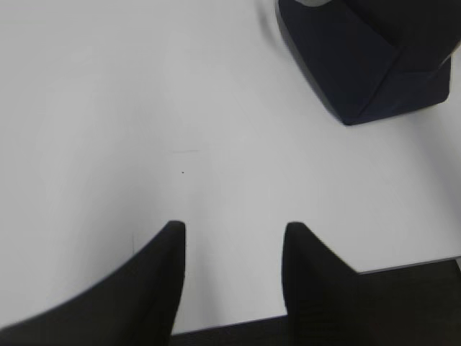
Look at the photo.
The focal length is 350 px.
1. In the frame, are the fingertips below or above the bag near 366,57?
below
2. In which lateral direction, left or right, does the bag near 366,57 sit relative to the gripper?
right
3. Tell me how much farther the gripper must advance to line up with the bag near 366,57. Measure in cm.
26.9
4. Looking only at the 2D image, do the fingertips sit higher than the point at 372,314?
yes
